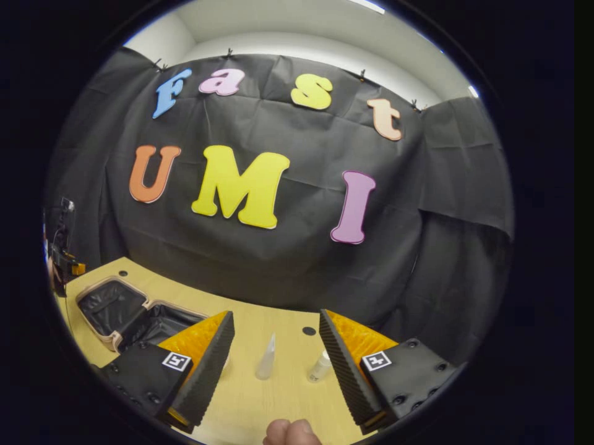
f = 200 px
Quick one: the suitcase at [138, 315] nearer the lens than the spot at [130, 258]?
Yep.

